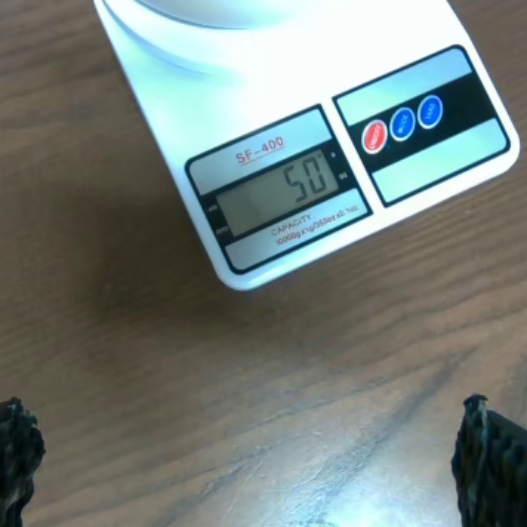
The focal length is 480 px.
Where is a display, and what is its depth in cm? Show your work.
Location: (292, 185)
Edges: (225, 215), (329, 169)
Apparent span = √((329 − 225)² + (215 − 169)²) = 114 px
True span ≈ 5.1 cm
Depth = focal length × true span ÷ apparent span = 480 × 5.1 ÷ 114 = 21.5 cm
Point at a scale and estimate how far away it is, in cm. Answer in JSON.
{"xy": [324, 111], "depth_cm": 21.6}
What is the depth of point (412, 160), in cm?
21.6
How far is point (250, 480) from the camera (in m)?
0.21
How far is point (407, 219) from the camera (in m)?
0.23
